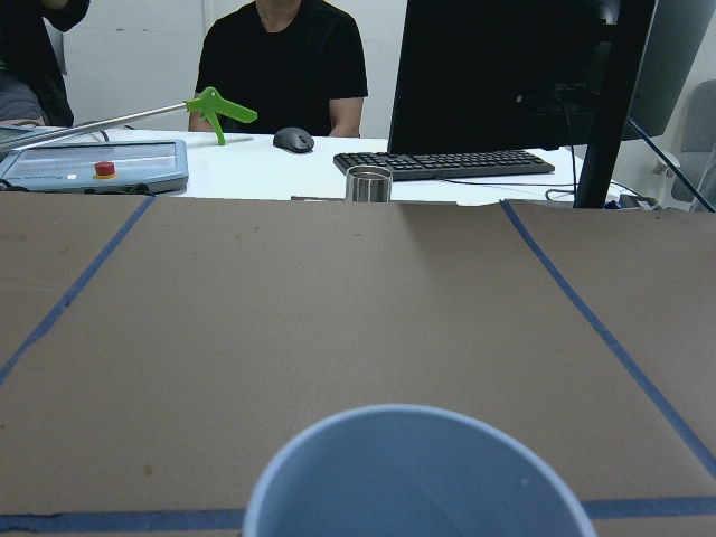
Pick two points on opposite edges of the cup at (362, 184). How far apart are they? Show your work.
True size ≈ 5.4 cm
Endpoints: (346, 184), (391, 184)
Size in pixels = 391 − 346 = 45 px
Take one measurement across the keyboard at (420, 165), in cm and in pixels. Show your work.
True size ≈ 44.3 cm
Endpoints: (338, 167), (548, 164)
Size in pixels = √((548 − 338)² + (167 − 164)²) = 210 px
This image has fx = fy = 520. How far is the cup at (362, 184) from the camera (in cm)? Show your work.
Distance = focal length × true size / size in pixels = 520 × 5.4 / 45 = 62.4 cm
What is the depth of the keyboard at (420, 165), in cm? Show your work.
Distance = focal length × true size / size in pixels = 520 × 44.3 / 210 = 109.7 cm
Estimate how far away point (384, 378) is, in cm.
32.6
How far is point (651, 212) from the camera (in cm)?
62.2
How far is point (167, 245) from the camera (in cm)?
47.2
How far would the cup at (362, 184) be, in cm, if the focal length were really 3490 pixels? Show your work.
Distance = focal length × true size / size in pixels = 3490 × 5.4 / 45 = 418.8 cm
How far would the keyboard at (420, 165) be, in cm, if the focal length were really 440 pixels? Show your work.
Distance = focal length × true size / size in pixels = 440 × 44.3 / 210 = 92.8 cm
